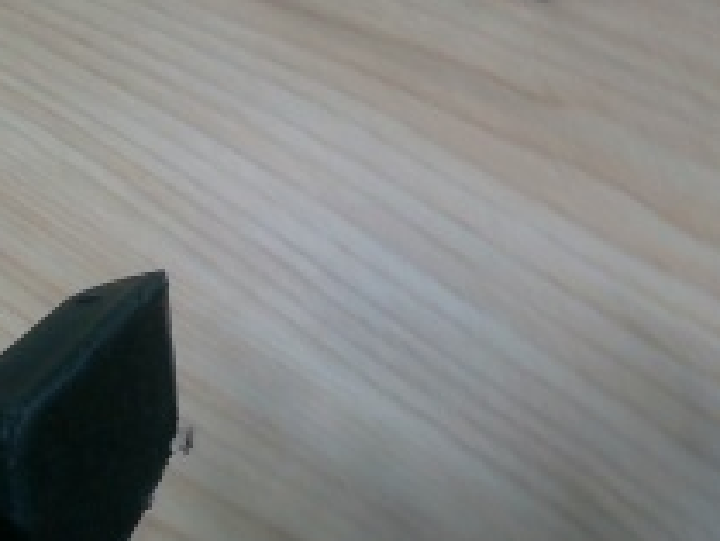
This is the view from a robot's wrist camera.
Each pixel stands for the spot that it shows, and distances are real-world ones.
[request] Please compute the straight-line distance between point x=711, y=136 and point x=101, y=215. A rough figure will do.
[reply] 14 centimeters.
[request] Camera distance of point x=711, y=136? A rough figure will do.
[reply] 17 centimeters.
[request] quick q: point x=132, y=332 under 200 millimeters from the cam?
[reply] Yes.
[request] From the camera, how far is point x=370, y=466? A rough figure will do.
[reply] 13 centimeters.
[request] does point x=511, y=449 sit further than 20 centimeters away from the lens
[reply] No.
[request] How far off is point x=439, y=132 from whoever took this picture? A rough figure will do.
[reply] 17 centimeters.
